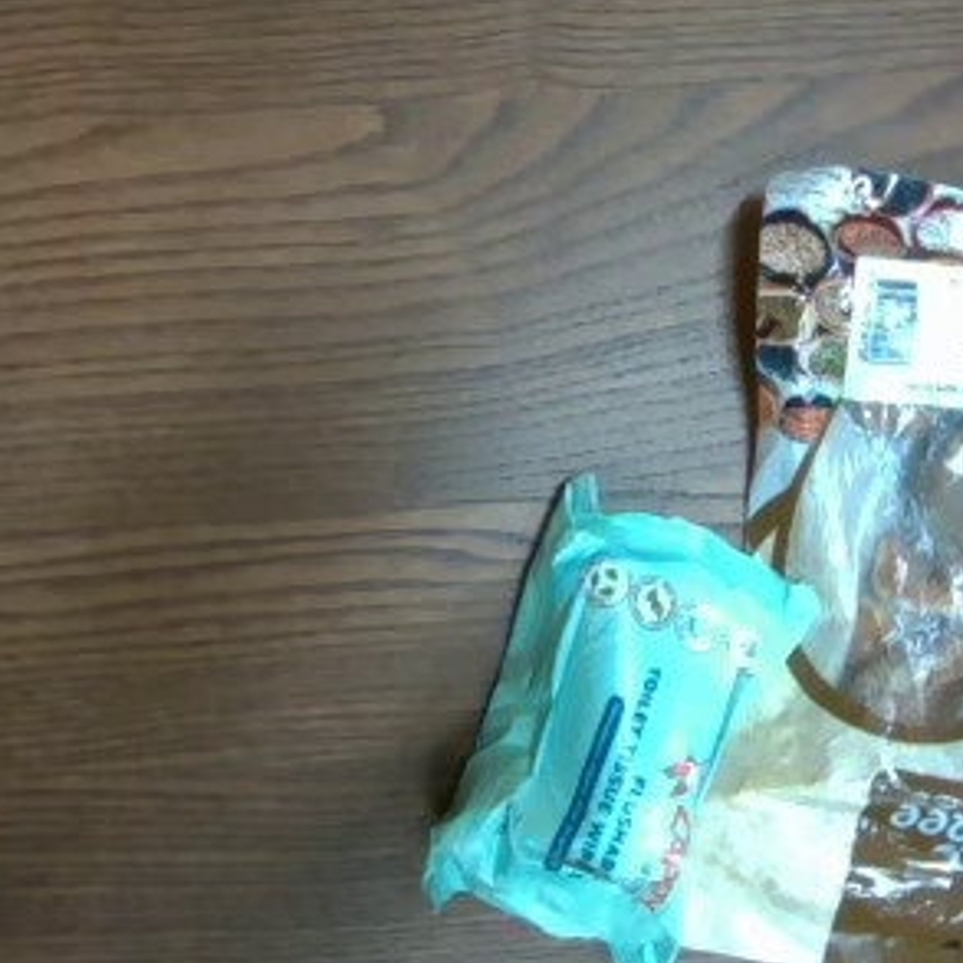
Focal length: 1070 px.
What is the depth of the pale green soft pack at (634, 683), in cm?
29.3
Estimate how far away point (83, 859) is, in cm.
30.9
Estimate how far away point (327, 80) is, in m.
0.322
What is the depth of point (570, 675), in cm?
29.1
